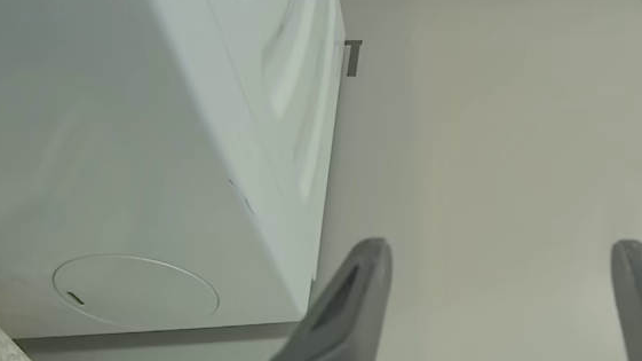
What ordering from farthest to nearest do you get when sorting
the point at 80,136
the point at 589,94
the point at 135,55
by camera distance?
the point at 589,94 > the point at 80,136 > the point at 135,55

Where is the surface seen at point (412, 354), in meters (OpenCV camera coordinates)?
(0.074, 0.146, 0.458)

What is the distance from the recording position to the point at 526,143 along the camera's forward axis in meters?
0.602

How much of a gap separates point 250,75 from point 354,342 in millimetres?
308

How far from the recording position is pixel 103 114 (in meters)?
0.316

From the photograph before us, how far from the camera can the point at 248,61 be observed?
1.209 ft

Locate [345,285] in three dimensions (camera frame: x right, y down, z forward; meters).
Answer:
(0.004, 0.017, 0.091)

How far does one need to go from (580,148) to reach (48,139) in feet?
1.615

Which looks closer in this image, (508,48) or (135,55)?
(135,55)

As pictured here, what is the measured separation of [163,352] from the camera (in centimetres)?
50.9

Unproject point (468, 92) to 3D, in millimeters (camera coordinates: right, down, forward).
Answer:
(179, -109, 678)

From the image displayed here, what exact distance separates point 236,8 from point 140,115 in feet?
0.292

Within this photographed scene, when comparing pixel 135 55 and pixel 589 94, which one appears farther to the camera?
pixel 589 94

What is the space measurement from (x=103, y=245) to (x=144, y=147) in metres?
0.103

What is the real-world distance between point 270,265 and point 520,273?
229 millimetres

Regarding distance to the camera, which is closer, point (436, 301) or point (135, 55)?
point (135, 55)

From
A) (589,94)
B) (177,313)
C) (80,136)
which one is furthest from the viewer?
(589,94)

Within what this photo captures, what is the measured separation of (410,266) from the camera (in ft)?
1.695

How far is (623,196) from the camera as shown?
0.529 meters

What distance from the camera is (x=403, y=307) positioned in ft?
1.604

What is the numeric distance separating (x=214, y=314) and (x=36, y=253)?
12.5 centimetres

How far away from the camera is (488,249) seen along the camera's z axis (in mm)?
515

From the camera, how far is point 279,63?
448mm
